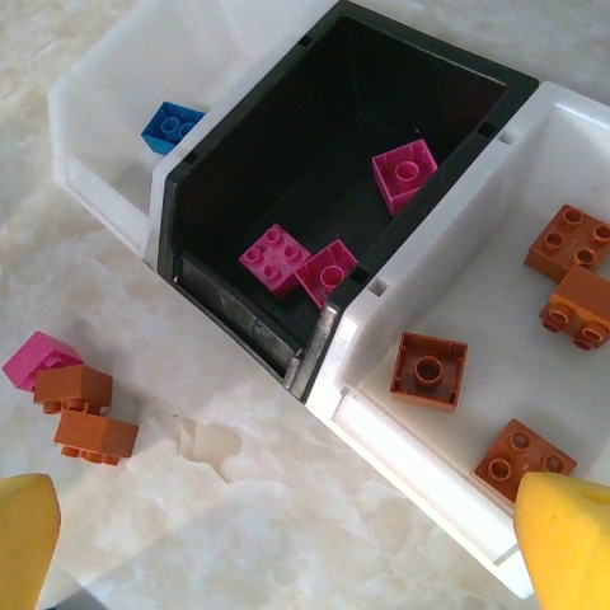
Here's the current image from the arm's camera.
| the orange lego near [427, 378] along-axis distance ahead of gripper (m) | 0.14 |
| required lateral move for the blue lego near [173, 121] | left |
| left/right shift for the orange-brown lego near [520, 451] (m; positive means right) | +0.10 |
| the orange lego near [427, 378] side-to-side offset from the jaws (m; positive means right) | +0.07 |
